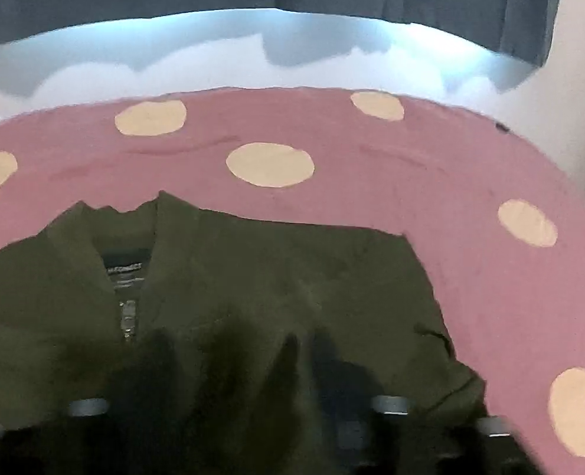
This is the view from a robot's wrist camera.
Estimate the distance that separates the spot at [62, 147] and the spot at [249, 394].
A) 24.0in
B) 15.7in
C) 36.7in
B
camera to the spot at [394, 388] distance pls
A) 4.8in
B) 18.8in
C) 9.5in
C
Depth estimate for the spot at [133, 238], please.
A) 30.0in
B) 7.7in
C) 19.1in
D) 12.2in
D
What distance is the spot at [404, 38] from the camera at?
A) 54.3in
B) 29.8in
B
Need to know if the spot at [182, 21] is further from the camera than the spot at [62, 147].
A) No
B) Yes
B
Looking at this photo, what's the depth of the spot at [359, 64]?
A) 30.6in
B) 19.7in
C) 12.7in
A
